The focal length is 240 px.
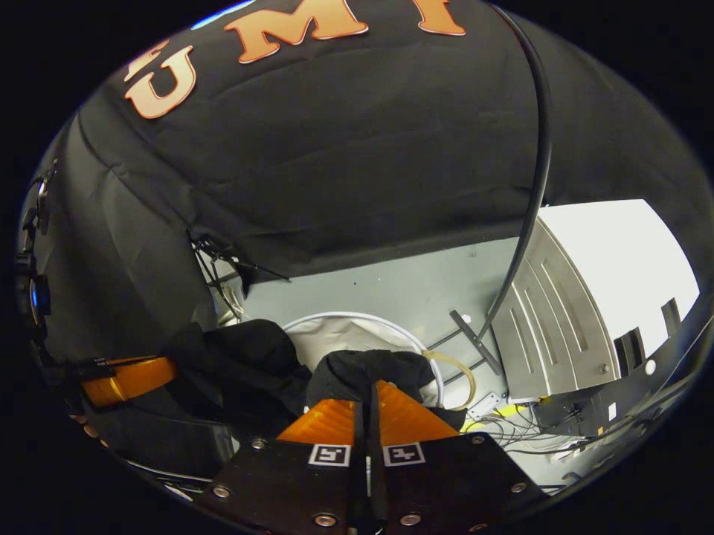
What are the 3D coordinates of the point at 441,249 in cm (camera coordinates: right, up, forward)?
(40.7, 10.1, 109.2)

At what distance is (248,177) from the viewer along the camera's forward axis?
717mm

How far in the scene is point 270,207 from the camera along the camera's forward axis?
85.0cm

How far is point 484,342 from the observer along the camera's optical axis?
82.6 centimetres

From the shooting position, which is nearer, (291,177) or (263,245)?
(291,177)

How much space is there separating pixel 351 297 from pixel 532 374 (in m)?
0.864

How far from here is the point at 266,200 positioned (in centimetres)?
81.8

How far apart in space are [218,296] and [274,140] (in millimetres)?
976

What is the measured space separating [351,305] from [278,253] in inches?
17.63

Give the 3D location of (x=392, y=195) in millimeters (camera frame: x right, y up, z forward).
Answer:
(129, 302, 828)

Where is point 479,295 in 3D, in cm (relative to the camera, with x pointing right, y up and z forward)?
(55.3, -14.1, 96.5)

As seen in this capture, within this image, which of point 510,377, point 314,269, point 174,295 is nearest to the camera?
point 510,377

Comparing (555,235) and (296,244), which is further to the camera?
(296,244)

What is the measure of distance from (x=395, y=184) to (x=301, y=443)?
0.847 metres

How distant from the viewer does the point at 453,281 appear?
3.405 feet

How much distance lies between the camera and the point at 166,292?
0.728m

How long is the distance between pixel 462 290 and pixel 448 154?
0.666 m

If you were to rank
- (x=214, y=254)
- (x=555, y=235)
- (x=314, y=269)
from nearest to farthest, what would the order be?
(x=555, y=235)
(x=214, y=254)
(x=314, y=269)

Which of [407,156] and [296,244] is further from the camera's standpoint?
[296,244]

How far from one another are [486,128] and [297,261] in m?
1.047

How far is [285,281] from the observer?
1.289m

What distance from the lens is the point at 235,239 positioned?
983 mm

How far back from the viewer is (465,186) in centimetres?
78.8
